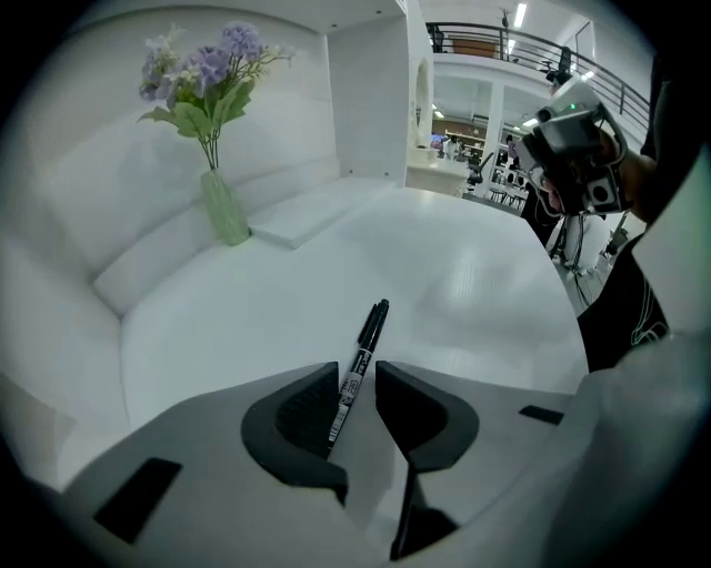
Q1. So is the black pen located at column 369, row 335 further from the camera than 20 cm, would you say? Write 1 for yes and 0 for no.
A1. 0

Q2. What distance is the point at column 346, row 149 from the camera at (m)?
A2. It's roughly 0.472 m from the lens.

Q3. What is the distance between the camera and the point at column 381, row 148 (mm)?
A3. 425 mm, roughly.

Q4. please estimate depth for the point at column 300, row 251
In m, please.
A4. 0.233 m.

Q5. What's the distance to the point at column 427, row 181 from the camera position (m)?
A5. I'd estimate 0.933 m.

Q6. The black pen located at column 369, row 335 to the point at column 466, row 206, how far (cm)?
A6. The distance is about 43.3 cm.

